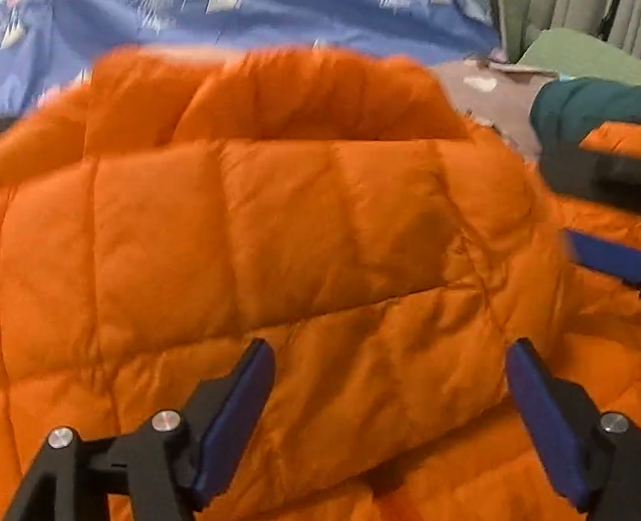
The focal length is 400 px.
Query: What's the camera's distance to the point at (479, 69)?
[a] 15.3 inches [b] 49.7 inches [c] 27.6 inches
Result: c
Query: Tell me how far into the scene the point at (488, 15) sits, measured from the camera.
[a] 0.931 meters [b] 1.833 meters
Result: a
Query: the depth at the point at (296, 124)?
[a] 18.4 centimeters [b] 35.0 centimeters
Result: a
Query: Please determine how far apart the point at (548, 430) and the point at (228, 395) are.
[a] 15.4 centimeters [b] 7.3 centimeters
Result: b
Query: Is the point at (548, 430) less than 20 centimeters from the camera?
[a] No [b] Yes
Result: b
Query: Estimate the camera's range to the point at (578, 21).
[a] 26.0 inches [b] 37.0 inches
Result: b
